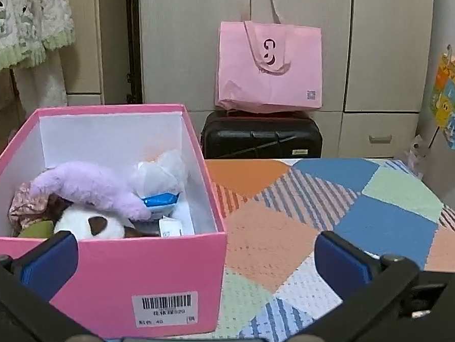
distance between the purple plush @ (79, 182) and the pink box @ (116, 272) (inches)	3.7
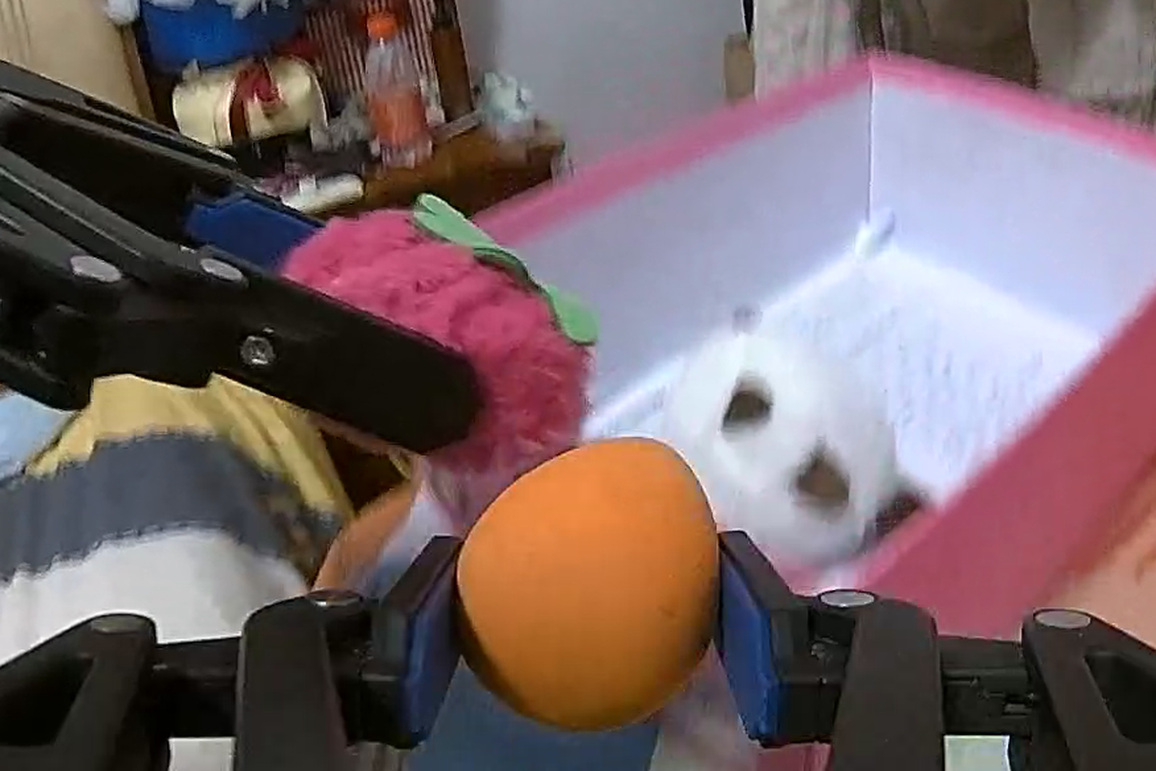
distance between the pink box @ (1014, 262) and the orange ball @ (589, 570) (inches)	15.0
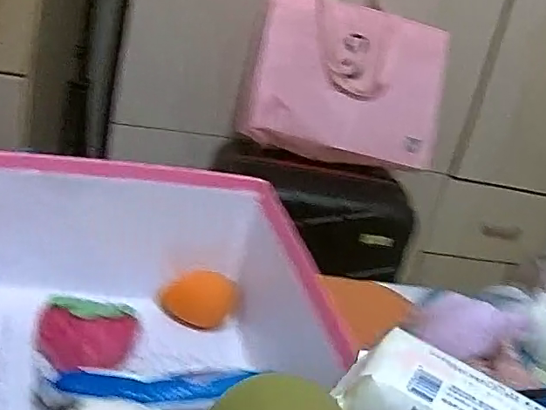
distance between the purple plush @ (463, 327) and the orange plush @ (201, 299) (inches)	7.3
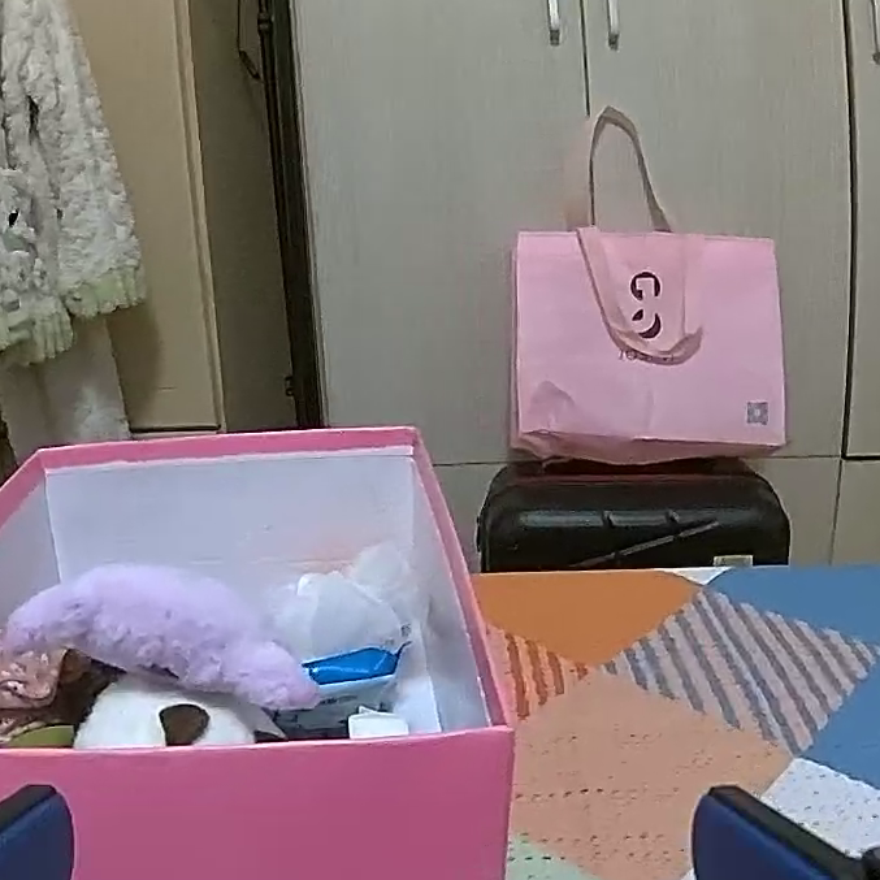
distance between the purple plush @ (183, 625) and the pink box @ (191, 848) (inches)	3.5
